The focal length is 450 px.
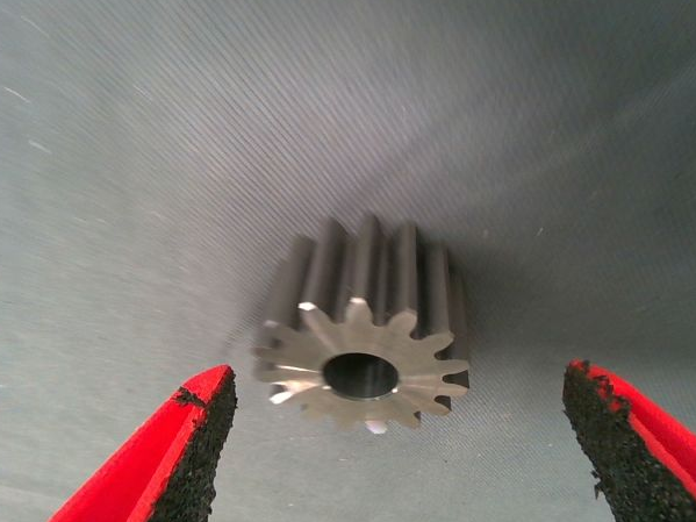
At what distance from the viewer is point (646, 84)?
7.0cm

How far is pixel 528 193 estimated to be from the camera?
0.084 m

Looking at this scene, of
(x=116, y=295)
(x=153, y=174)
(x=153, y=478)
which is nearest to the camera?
(x=153, y=478)

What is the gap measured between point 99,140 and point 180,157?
0.015 metres

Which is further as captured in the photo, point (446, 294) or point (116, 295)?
point (116, 295)

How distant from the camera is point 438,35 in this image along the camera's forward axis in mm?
68

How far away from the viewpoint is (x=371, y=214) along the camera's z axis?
9.0 centimetres

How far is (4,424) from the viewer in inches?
6.05

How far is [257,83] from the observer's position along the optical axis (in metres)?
0.075

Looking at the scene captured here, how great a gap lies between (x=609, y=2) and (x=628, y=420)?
0.220ft

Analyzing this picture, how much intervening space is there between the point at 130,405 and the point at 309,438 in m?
0.057

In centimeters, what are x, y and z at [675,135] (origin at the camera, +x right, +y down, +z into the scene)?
(5.7, -2.2, 7.5)

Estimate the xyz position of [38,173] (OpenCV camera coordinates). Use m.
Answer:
(-0.061, -0.017, 0.089)

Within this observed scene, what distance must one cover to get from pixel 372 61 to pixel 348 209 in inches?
1.15

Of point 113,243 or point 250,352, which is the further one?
point 250,352

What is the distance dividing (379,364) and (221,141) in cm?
5.5

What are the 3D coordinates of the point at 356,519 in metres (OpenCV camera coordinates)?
(0.003, 0.109, 0.187)

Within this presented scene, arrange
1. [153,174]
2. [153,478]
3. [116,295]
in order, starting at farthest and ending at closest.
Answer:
[116,295]
[153,174]
[153,478]

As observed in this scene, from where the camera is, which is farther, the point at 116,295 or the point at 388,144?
the point at 116,295

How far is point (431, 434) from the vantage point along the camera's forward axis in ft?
0.466

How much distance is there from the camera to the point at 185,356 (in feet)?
0.402

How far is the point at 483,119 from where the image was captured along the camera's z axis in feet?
0.248

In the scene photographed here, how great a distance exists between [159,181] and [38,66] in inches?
1.03
